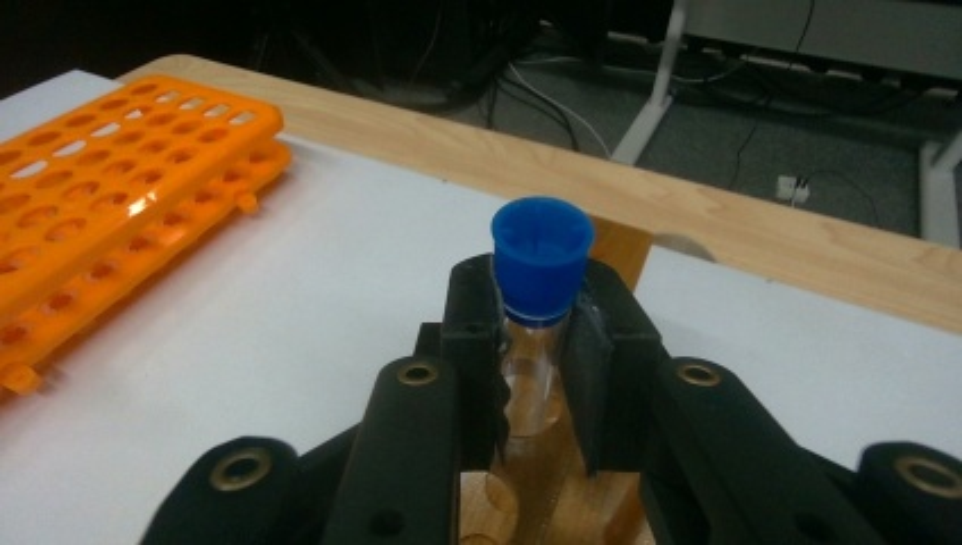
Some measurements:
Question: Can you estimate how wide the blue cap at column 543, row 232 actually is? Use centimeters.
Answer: approximately 1.3 cm

